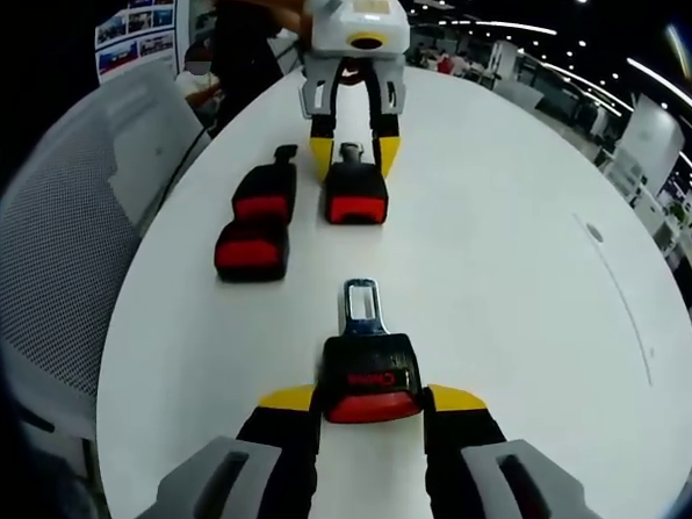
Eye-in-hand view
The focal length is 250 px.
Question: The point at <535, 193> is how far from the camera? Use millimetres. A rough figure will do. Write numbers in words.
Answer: Three hundred millimetres.

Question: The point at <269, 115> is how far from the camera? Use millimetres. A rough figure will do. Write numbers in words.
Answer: Four hundred seven millimetres.

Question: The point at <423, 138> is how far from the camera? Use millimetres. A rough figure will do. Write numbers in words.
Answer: Three hundred sixty millimetres.

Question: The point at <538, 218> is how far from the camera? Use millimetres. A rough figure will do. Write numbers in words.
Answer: Two hundred fifty-eight millimetres.

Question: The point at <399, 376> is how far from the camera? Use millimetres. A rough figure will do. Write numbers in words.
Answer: One hundred eight millimetres.

